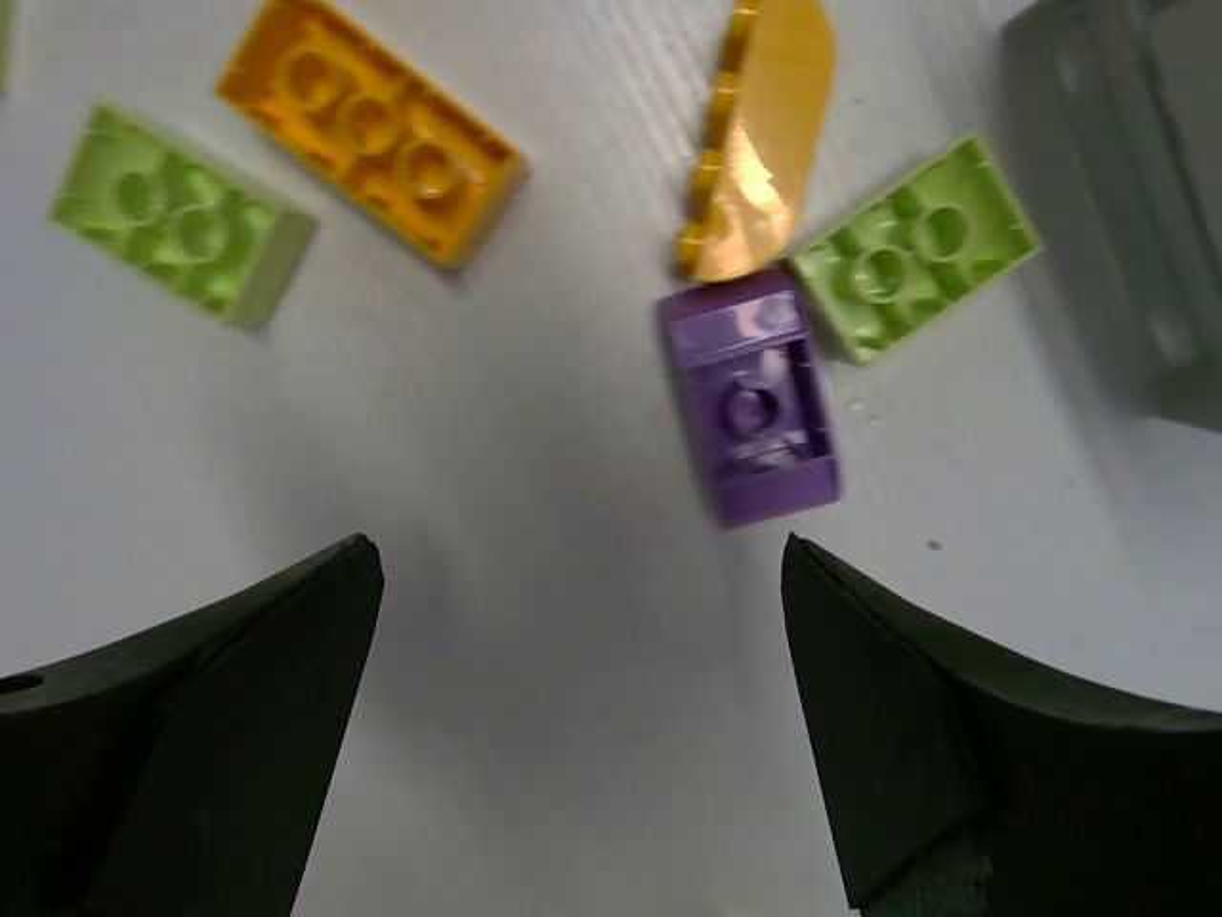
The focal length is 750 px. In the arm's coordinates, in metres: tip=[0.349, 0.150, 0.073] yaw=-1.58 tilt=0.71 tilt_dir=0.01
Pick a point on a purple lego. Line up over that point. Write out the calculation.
Purple lego: pixel (739, 335)
Going straight down, the gripper lands at: (593, 491)
Offset right in the image ≈ 0.036 m
Offset up in the image ≈ 0.042 m
Image right, in the arm's axes = (cos(yaw), sin(yaw)) = (cos(-1.58), sin(-1.58)) = (-0.009, -1.000)
Image up, in the arm's axes = (-sin(yaw), cos(yaw)) = (1.000, -0.009)
Move = offset right * image right + offset up * image up = 0.036 * (-0.009, -1.000) + 0.042 * (1.000, -0.009) = (0.042, -0.036) m
Goal = tip + move = (0.349, 0.150) + (0.042, -0.036) = (0.391, 0.114) m
Distance to move = sqrt(0.042^2 + (-0.036)^2) = 0.055 m
Lined up to begin with (within 0.02 m)? 0.055 >= 0.02, so no
